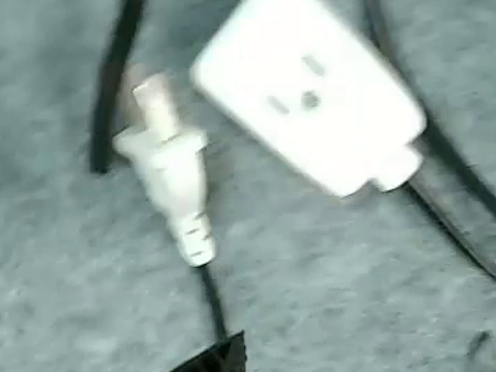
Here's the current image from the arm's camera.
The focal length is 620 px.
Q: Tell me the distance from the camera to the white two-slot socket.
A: 137 millimeters
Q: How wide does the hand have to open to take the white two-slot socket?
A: 31 millimeters
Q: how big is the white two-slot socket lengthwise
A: 57 millimeters
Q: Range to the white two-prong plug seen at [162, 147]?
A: 157 millimeters
